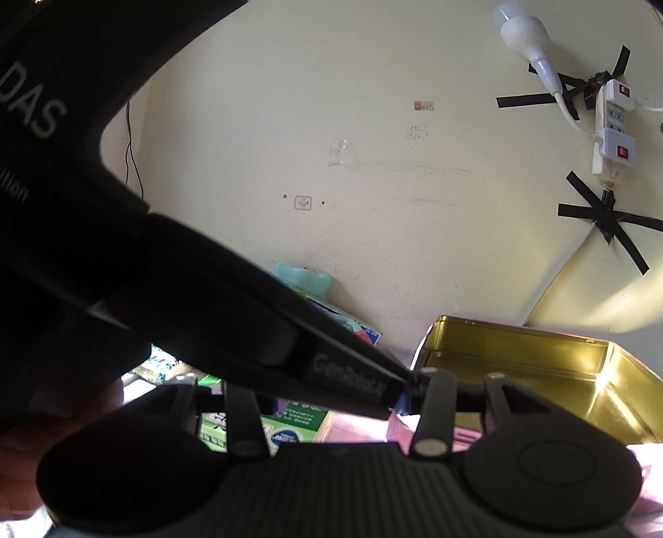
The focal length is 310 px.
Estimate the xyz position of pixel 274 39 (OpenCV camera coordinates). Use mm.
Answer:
(-135, -498, 475)

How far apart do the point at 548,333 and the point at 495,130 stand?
12.21 inches

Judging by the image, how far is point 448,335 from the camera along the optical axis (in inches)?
17.16

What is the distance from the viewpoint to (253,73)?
19.80 inches

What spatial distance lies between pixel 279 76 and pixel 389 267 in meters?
0.415

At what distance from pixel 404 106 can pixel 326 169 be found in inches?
6.47

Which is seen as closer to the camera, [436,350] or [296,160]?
[436,350]

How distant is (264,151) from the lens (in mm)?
519

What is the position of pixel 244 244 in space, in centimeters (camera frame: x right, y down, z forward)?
(-18.2, -7.5, 56.5)

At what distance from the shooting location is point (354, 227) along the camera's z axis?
1.579 ft

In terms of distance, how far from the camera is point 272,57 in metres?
0.482

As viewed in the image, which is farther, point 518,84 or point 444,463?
point 518,84

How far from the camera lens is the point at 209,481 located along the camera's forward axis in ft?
0.145

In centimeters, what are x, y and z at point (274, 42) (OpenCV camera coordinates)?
(-13.3, -49.0, 47.5)

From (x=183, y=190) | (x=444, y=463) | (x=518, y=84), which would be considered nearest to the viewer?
(x=444, y=463)

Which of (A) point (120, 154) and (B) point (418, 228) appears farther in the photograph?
(A) point (120, 154)

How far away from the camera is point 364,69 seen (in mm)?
429

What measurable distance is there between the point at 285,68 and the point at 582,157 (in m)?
0.537

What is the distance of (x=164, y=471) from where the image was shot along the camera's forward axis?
4.4 centimetres

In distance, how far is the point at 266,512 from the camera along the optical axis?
0.039 metres

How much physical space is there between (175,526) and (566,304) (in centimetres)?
50.0

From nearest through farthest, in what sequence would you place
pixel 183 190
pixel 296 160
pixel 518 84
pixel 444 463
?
pixel 444 463 < pixel 518 84 < pixel 296 160 < pixel 183 190

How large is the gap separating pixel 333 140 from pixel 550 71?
0.361 metres
